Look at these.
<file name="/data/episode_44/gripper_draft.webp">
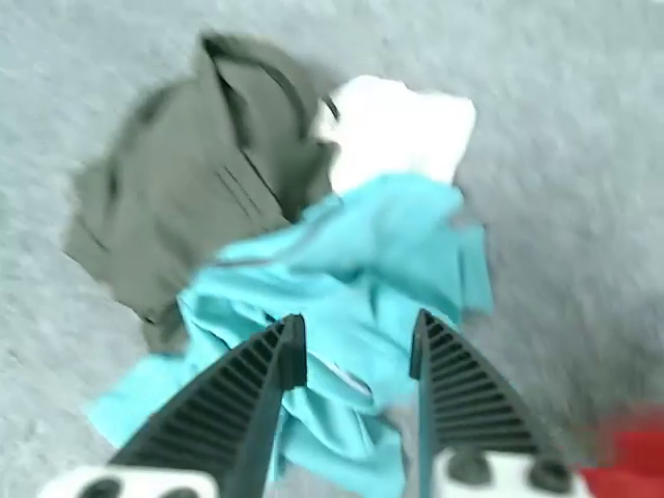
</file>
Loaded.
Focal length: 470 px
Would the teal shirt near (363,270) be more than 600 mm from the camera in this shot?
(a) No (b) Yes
(a) No
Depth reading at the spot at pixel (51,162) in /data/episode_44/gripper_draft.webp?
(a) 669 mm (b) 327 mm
(b) 327 mm
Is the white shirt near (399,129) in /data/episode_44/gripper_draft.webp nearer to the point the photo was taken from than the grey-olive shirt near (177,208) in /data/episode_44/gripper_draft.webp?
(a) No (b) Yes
(a) No
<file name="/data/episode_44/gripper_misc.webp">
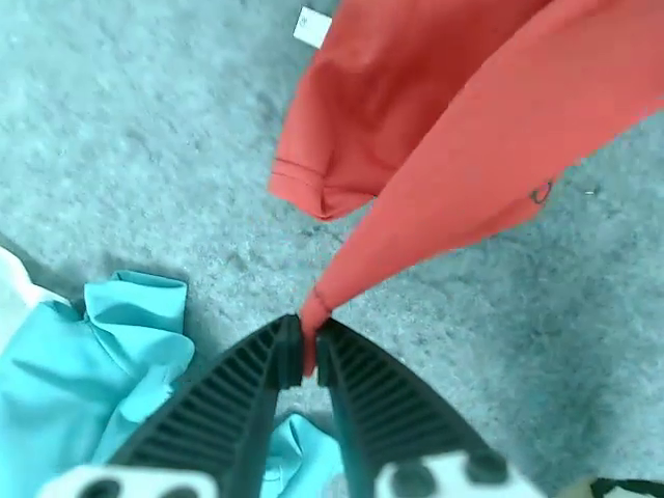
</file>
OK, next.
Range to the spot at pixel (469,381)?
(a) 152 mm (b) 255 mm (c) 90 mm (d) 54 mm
(b) 255 mm
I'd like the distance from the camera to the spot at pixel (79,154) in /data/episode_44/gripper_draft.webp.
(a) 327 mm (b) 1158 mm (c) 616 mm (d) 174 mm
(a) 327 mm
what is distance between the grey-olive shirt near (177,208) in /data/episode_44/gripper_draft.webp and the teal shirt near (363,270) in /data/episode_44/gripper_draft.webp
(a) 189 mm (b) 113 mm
(b) 113 mm
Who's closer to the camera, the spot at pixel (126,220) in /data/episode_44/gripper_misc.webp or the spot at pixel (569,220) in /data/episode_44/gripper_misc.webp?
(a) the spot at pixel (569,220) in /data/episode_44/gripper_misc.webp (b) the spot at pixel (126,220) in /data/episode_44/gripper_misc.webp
(a) the spot at pixel (569,220) in /data/episode_44/gripper_misc.webp
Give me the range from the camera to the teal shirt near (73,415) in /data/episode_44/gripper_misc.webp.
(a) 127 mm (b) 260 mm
(b) 260 mm
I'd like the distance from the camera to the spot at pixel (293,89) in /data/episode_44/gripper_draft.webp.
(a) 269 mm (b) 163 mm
(a) 269 mm
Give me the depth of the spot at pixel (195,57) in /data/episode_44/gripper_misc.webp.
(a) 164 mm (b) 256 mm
(b) 256 mm
